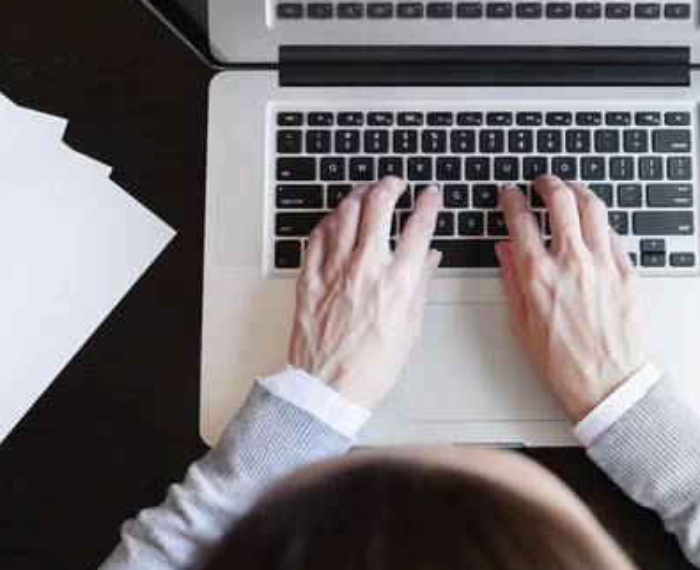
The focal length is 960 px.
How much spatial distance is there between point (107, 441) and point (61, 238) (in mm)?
160

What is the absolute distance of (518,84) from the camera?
73cm

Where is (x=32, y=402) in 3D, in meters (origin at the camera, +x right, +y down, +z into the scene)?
(-0.24, 0.09, 0.72)

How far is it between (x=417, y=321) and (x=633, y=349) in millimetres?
156

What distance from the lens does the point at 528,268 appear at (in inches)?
27.2

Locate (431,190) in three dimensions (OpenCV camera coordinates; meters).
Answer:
(0.06, -0.07, 0.71)

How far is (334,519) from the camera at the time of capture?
1.32 ft

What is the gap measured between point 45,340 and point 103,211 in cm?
11

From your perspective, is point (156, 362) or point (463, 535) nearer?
point (463, 535)

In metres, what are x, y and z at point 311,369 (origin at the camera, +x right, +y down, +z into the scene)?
(-0.03, 0.06, 0.69)

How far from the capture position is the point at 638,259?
0.71m

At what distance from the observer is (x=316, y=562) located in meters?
0.39

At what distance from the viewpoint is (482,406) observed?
2.27 feet

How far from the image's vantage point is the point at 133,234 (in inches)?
28.9

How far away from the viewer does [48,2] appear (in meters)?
0.76

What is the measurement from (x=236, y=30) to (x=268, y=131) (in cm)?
8

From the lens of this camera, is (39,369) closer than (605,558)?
No

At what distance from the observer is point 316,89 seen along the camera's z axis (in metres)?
0.73

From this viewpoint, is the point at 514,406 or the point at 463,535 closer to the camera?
the point at 463,535

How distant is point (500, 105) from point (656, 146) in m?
0.12

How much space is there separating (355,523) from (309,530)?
0.8 inches
